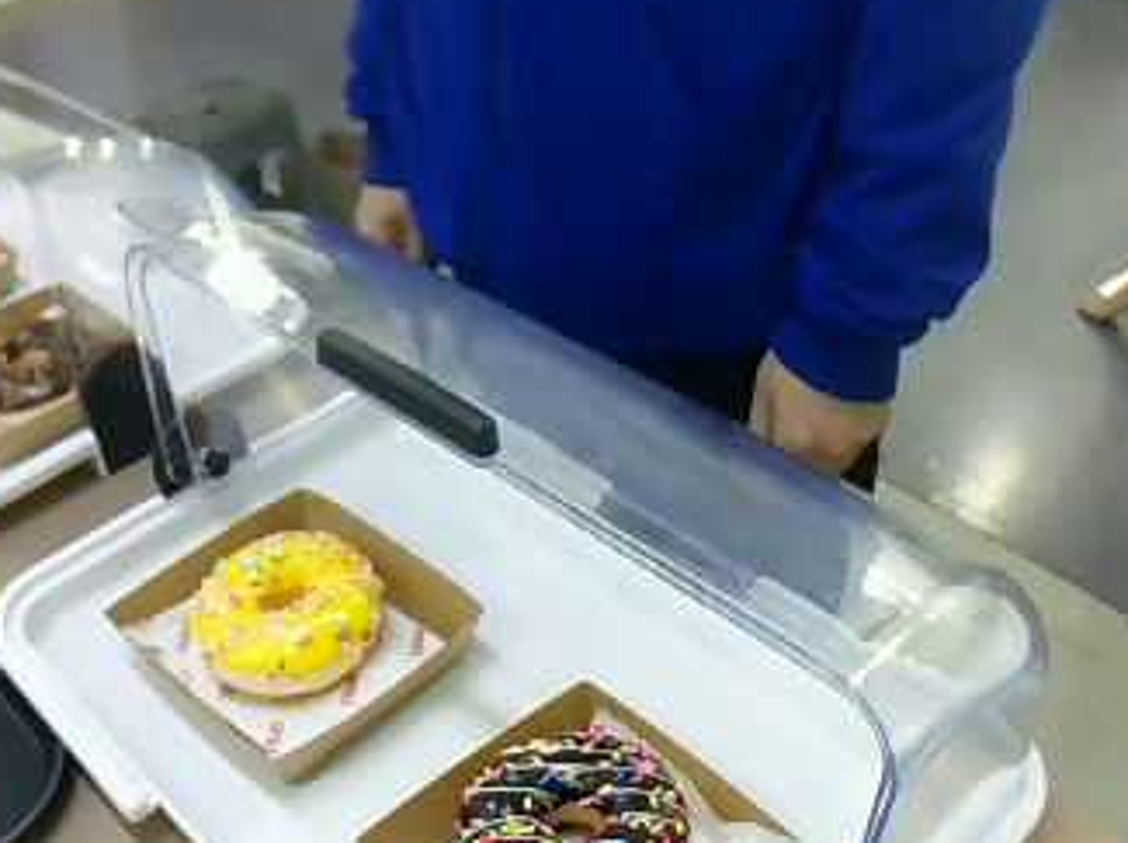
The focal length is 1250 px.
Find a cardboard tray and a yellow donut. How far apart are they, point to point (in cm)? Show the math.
Cardboard tray: at (418, 584), depth ≈ 60.1 cm
Yellow donut: at (286, 612), depth ≈ 58.6 cm
Gap across the image ≈ 6.3 cm
Depth gap = 60.1 − 58.6 = 1.5 cm
Distance = √(gap across the image² + depth gap²) = √(6.3² + 1.5²) = 6.5 cm
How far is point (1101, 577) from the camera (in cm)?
174.9
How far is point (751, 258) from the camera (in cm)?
70.9
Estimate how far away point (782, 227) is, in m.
0.689
